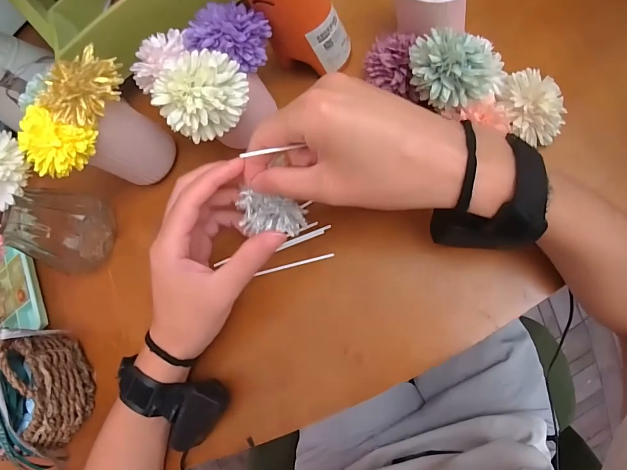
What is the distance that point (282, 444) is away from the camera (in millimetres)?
582

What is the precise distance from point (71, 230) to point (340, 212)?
291 millimetres

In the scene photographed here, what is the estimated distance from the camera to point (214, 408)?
28.1 centimetres

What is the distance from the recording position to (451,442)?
44.0cm

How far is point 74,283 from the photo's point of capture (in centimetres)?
37.4

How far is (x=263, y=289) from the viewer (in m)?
0.331

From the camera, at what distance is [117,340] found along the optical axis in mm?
355

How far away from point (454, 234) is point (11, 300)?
0.479m

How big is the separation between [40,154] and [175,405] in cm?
22.8

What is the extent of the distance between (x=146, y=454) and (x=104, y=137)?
0.275 meters

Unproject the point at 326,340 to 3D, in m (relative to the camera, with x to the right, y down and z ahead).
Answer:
(0.012, 0.084, 0.313)

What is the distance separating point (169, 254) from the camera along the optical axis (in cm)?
25.6

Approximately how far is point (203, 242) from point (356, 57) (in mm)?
231

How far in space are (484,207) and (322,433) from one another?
45.8 centimetres

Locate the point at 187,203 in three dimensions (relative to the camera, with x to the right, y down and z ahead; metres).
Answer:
(-0.083, -0.022, 0.252)

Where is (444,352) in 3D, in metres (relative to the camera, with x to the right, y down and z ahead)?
(0.108, 0.089, 0.294)

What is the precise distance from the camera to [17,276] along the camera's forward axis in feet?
1.238

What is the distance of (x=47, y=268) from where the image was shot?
38.6cm
